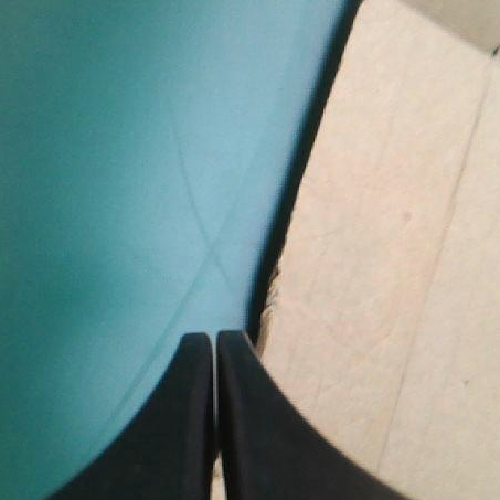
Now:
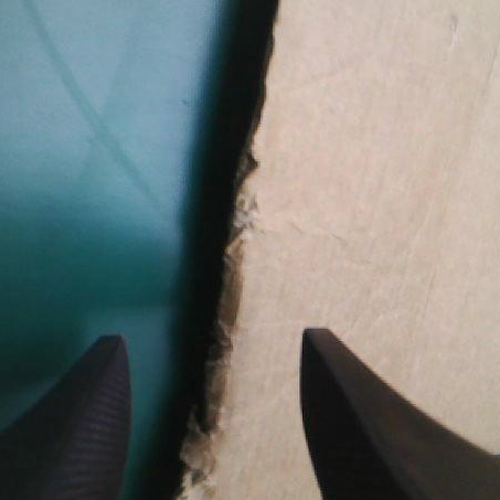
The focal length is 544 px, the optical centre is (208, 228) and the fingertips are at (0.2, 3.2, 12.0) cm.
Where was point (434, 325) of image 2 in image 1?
[405, 410]
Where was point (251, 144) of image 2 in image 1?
[275, 261]
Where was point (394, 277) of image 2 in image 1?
[368, 363]
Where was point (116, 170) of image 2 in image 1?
[214, 268]
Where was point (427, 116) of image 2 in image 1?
[389, 267]
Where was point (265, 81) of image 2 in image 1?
[286, 234]
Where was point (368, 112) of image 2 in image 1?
[346, 258]
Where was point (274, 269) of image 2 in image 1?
[286, 332]
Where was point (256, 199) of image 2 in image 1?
[279, 290]
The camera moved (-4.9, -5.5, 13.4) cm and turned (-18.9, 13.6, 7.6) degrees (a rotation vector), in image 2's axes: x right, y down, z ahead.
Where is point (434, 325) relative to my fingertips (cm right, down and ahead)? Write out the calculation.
In image 1: (405, 410)
Lens distortion: small
Without the rotation = (405, 410) rotated by (18.9, -13.6, -7.6) degrees = (271, 203)
Parallax in x = 271 − 434 = -163 px
Pixels from centre = 271 − 208 = 63 px
Depth = (focal length × move right − pixels from centre × move ahead) ÷ parallax = (544 × (-4.9) − 63 × 13.4) ÷ (-163) = (-2665.6 − 844.2) ÷ (-163) = -3509.8 ÷ (-163) = 21.5 cm
Right of the camera = (x − centre x) × depth ÷ focal length = (434 − 208) × 21.5 ÷ 544 = 8.9 cm
Down from the camera = (y − centre y) × depth ÷ focal length = (325 − 228) × 21.5 ÷ 544 = 3.8 cm
Offset = (right, down, depth) − fingertips = (8.9, 3.8, 21.5) − (0.2, 3.2, 12.0) = (8.7, 0.6, 9.5) cm
Between the fingers? no
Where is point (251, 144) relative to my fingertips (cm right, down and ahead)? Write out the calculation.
In image 1: (275, 261)
Lens distortion: small
Without the rotation = (275, 261) rotated by (18.9, -13.6, -7.6) degrees = (136, 77)
Parallax in x = 136 − 251 = -115 px
Pixels from centre = 136 − 208 = -72 px
Depth = (focal length × move right − pixels from centre × move ahead) ÷ parallax = (544 × (-4.9) − (-72) × 13.4) ÷ (-115) = (-2665.6 − (-964.8)) ÷ (-115) = -1700.8 ÷ (-115) = 14.8 cm
Right of the camera = (x − centre x) × depth ÷ focal length = (251 − 208) × 14.8 ÷ 544 = 1.2 cm
Down from the camera = (y − centre y) × depth ÷ focal length = (144 − 228) × 14.8 ÷ 544 = -2.3 cm
Offset = (right, down, depth) − fingertips = (1.2, -2.3, 14.8) − (0.2, 3.2, 12.0) = (1.0, -5.5, 2.8) cm
Between the fingers? no
